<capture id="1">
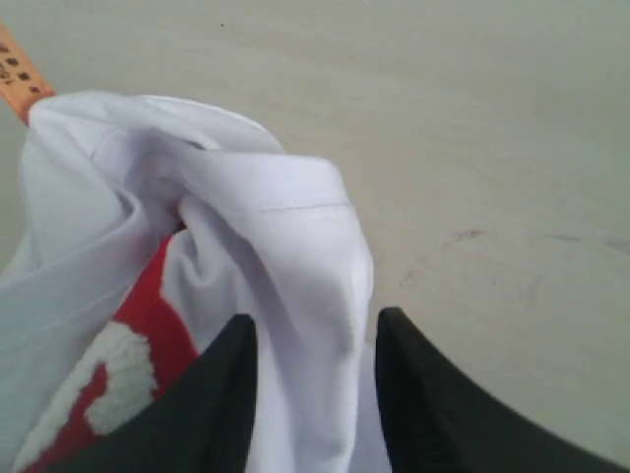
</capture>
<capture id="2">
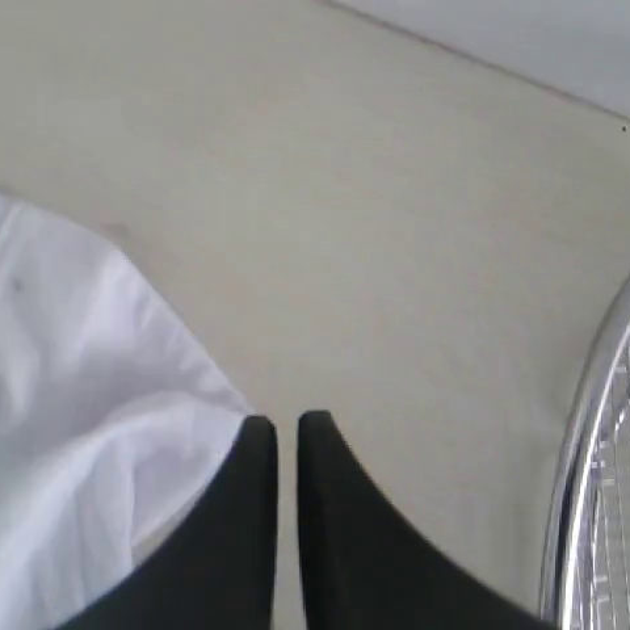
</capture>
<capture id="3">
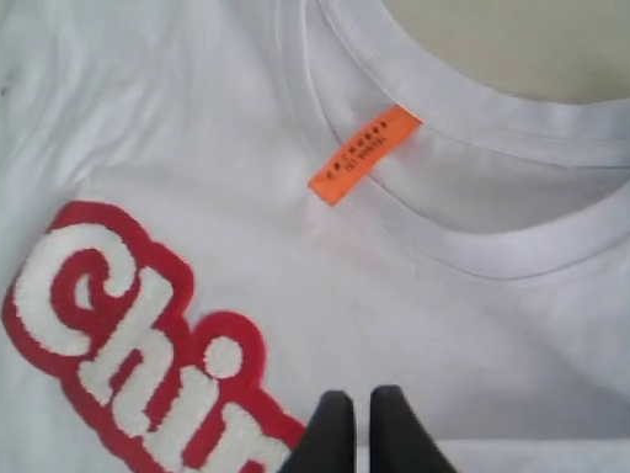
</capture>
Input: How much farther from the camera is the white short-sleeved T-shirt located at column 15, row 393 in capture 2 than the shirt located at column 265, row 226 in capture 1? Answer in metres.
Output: 0.065 metres
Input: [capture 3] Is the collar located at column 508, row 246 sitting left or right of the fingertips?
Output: right
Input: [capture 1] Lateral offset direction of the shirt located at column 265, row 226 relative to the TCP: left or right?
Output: left
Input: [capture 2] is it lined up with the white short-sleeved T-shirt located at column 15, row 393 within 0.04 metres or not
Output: no
